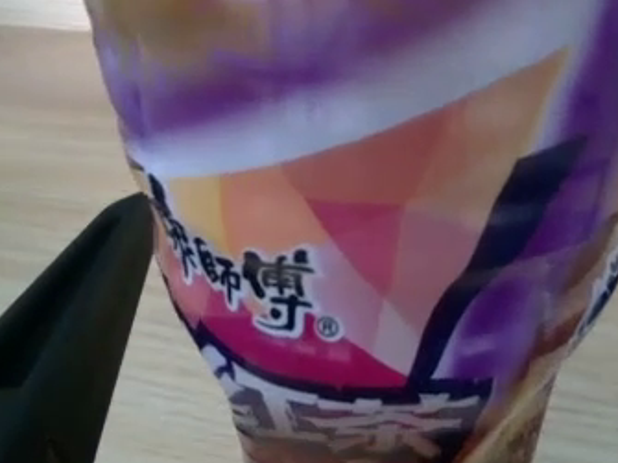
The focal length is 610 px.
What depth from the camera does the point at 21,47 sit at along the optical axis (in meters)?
0.504

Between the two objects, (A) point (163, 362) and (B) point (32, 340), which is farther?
(A) point (163, 362)

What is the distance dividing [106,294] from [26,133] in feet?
1.094

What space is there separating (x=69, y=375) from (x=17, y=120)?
367mm

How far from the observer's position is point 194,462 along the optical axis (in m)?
0.200

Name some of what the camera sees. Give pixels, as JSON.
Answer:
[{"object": "bottle", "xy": [373, 67]}]

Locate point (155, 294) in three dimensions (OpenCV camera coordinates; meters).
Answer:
(-0.064, 0.027, 0.263)

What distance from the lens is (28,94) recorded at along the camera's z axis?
43.5 centimetres

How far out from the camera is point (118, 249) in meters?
0.102

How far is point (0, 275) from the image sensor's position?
282 mm

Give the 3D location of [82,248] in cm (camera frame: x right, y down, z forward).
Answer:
(-3.6, 0.3, 10.1)

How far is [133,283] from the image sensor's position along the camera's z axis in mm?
109

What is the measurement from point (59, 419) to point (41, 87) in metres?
0.412

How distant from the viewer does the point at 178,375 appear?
22.9 centimetres

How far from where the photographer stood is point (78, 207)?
1.050 ft
